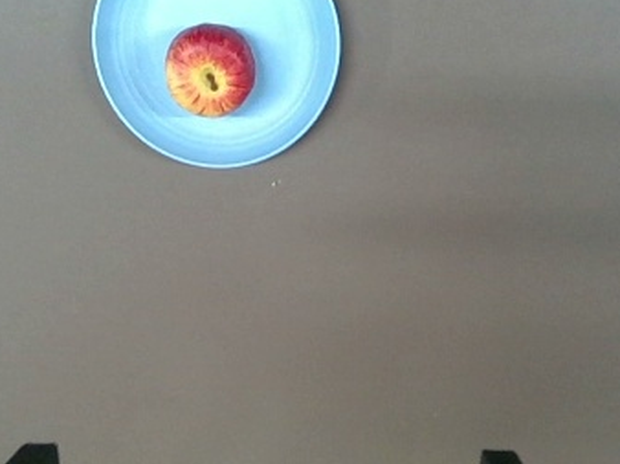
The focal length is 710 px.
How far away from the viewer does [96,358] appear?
0.69m

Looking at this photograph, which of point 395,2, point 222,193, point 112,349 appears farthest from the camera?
point 112,349

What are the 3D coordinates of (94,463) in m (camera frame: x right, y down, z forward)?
(-0.219, 0.234, 0.724)

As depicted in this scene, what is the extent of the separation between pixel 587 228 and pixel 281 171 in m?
0.28

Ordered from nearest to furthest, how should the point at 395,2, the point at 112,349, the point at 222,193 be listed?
the point at 395,2 → the point at 222,193 → the point at 112,349

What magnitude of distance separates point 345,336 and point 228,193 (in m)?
0.17

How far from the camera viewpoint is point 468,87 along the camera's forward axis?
0.60 metres

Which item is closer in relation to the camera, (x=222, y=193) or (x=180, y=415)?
(x=222, y=193)

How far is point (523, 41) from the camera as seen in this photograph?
592 millimetres

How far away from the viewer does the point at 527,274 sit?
0.66 meters

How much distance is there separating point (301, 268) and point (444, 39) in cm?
23.8

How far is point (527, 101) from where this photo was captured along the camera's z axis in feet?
1.99

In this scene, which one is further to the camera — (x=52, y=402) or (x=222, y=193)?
(x=52, y=402)

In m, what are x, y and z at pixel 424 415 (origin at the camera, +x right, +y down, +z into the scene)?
(0.113, 0.180, 0.701)

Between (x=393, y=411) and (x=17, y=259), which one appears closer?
(x=17, y=259)

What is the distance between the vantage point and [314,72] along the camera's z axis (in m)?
0.59

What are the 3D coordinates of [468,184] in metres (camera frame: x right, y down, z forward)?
(0.141, -0.042, 0.630)

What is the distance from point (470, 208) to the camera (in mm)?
636

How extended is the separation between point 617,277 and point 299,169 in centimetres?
31.1

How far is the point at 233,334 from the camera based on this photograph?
0.68 metres

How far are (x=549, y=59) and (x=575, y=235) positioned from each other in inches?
6.35

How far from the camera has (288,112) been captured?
597 mm

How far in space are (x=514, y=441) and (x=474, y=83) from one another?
0.36 metres
